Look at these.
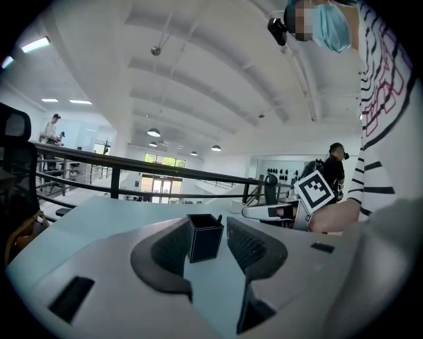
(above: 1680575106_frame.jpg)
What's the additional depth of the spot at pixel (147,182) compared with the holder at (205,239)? about 6.94 m
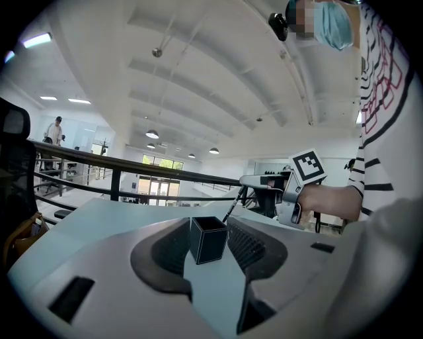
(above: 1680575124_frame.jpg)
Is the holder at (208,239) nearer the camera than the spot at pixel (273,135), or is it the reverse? the holder at (208,239)
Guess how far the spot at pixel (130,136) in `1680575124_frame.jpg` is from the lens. about 5.53 m
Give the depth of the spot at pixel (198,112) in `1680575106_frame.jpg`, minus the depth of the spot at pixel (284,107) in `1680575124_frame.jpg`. 1.78 m
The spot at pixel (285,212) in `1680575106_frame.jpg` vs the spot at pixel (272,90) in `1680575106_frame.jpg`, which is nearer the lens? the spot at pixel (285,212) in `1680575106_frame.jpg`
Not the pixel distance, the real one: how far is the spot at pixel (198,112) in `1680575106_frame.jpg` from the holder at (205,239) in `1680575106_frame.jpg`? about 5.41 m
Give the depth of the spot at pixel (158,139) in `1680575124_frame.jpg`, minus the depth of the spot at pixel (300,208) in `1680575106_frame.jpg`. 6.06 m
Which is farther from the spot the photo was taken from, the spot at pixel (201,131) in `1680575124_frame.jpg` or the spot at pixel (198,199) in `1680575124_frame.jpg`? the spot at pixel (201,131) in `1680575124_frame.jpg`
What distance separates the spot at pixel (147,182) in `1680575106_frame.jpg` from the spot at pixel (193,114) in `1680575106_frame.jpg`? about 6.23 m
